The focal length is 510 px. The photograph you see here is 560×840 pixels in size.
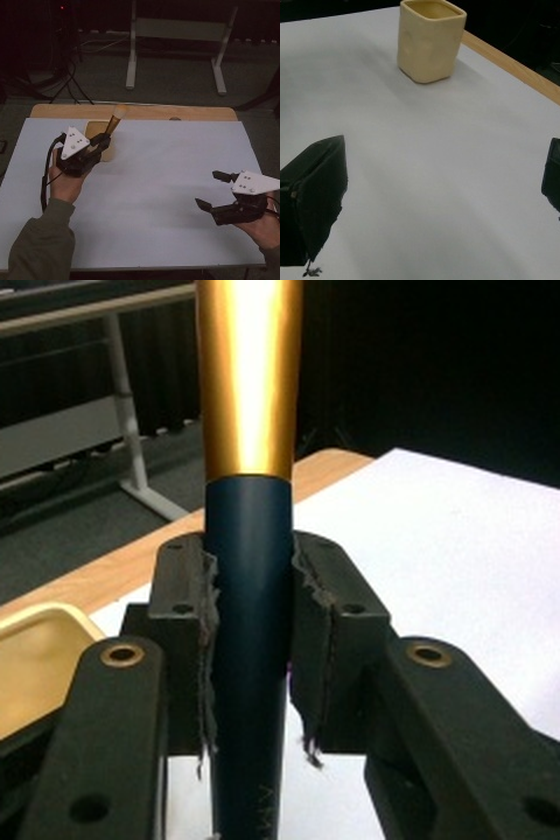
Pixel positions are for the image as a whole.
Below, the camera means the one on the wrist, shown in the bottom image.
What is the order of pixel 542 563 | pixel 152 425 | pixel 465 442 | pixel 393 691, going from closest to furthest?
1. pixel 393 691
2. pixel 542 563
3. pixel 465 442
4. pixel 152 425

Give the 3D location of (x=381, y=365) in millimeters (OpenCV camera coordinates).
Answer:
(252, -499, 1353)

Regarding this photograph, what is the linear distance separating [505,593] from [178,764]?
27.3 cm

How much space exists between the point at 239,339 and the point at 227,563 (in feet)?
0.123

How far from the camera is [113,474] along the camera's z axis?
205.7 cm

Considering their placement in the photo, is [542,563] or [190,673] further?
[542,563]

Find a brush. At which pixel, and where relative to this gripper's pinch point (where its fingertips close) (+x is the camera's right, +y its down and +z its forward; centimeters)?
(248, 514), offset (0.3, -1.6, -2.4)

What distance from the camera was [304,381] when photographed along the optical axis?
1.510 meters

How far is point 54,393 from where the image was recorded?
1.844 meters

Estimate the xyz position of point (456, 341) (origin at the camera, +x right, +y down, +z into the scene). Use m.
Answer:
(0.369, -0.467, 1.153)

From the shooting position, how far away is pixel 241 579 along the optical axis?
90 mm

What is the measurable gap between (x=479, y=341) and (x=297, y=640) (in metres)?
1.191

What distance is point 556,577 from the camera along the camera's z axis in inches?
16.77

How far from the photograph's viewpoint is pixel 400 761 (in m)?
0.070

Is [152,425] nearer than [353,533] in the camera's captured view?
No

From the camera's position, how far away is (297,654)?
3.49 inches

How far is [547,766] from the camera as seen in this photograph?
0.056 m

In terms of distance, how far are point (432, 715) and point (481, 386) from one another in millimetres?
1223
